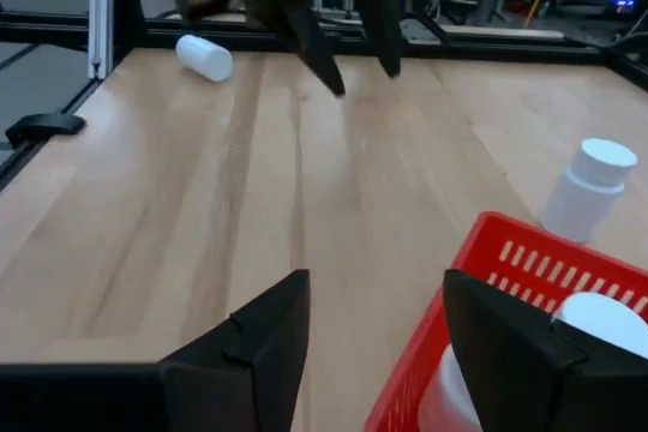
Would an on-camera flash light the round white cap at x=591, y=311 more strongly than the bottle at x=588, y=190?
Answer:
yes
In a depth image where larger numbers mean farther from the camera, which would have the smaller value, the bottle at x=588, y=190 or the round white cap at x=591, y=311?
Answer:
the round white cap
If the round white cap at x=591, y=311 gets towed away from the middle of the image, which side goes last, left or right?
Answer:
left
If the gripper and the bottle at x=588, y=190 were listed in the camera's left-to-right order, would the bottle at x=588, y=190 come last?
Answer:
yes
